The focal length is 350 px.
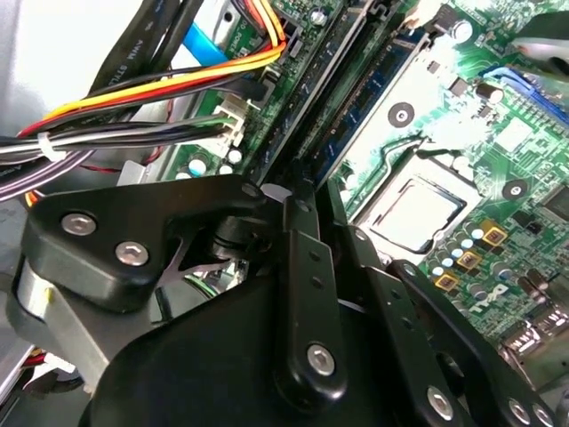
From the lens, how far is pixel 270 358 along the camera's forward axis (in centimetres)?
6.9

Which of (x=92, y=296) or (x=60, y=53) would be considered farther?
(x=60, y=53)

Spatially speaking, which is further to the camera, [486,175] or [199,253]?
[486,175]

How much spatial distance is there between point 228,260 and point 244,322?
1.62 inches

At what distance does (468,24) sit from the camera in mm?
137

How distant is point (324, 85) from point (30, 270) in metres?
0.12

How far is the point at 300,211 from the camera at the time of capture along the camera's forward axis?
4.90 inches

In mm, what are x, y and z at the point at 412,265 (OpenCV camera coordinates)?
(47, 20, 127)

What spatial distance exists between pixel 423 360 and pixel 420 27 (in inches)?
4.38

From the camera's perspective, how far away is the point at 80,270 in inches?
2.65

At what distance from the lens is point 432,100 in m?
0.15

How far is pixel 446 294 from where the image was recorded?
213mm

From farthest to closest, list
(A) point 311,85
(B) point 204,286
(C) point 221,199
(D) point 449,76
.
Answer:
(B) point 204,286, (D) point 449,76, (A) point 311,85, (C) point 221,199

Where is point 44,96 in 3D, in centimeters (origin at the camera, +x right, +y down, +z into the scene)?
(-11.6, -5.5, 16.9)

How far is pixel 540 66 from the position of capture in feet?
0.40

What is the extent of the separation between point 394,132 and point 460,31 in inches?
1.81

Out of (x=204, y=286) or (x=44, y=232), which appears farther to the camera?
(x=204, y=286)

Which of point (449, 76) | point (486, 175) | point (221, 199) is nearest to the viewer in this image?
point (221, 199)

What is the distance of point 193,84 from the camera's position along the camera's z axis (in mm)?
105

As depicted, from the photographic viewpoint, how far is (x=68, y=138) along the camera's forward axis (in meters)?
0.10

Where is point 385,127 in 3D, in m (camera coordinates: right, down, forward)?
(0.046, -0.038, 0.160)

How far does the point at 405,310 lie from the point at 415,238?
10.2 cm

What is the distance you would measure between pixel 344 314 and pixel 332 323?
0.059 feet
